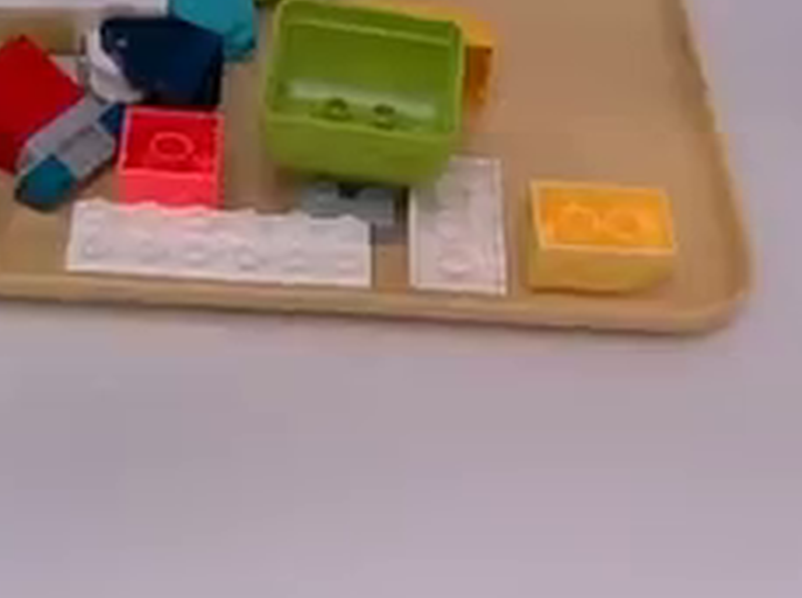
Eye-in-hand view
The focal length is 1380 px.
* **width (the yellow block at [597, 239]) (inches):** 2
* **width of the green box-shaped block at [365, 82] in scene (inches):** 3
